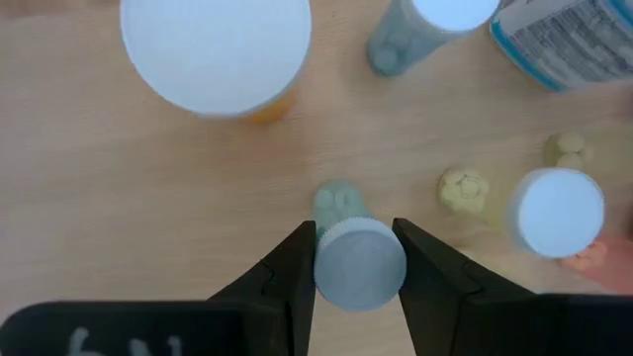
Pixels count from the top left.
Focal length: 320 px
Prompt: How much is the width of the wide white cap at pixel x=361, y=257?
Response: 0.024 m

